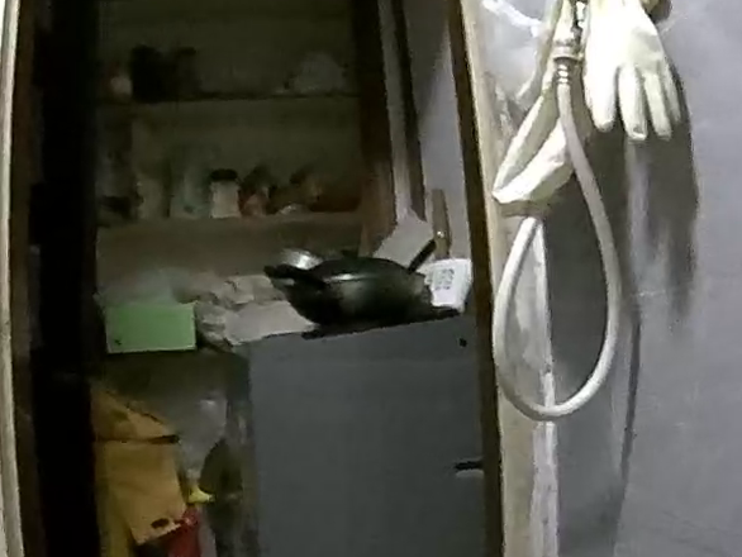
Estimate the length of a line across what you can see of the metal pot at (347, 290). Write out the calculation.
Real size ≈ 30.6 cm
Opposite edges: (281, 288), (429, 294)
Size in the image = √((429 − 281)² + (294 − 288)²) = 148 px
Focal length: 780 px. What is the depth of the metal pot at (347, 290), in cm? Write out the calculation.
Depth = focal length × real size / size in the image = 780 × 30.6 / 148 = 161.3 cm
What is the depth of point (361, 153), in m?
2.25
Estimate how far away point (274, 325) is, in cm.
211.1
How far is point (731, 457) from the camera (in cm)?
71.2
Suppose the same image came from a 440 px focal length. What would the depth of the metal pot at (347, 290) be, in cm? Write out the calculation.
Depth = focal length × real size / size in the image = 440 × 30.6 / 148 = 91.0 cm
